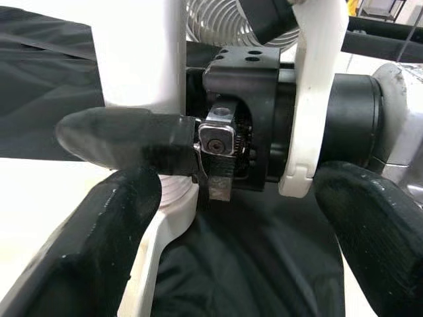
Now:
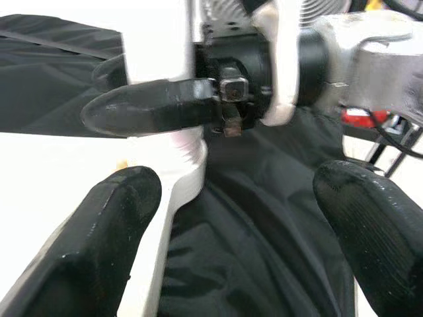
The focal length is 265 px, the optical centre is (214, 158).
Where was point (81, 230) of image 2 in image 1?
on the gripper
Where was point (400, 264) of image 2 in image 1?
on the gripper
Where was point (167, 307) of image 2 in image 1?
out of view
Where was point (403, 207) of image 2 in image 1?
on the gripper
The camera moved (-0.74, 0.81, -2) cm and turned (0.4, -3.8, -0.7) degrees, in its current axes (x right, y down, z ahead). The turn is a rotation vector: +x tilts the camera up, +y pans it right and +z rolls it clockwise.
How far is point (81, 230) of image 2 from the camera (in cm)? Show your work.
Match in image 1: it moves with the camera, so can't triangulate
Depth by eye ≈ 5.9 cm
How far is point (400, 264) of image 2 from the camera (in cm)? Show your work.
Match in image 1: it moves with the camera, so can't triangulate
Depth by eye ≈ 5.8 cm
